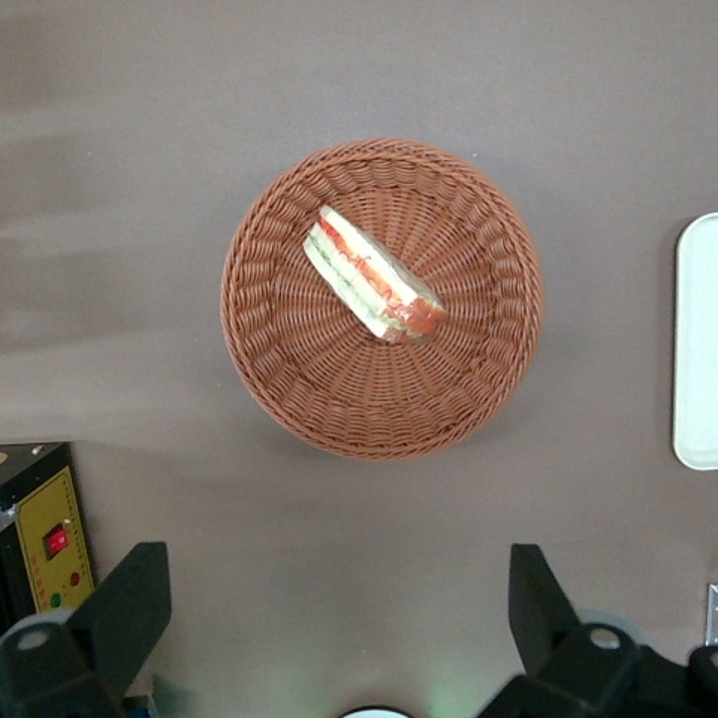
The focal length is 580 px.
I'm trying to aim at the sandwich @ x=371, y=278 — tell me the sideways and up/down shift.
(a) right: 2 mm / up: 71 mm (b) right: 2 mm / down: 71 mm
a
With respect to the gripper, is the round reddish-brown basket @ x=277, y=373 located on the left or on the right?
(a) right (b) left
b
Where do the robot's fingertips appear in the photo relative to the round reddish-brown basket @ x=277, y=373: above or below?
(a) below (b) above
a
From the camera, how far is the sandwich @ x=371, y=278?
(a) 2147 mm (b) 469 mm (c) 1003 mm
b
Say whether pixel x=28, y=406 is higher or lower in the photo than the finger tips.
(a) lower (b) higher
b
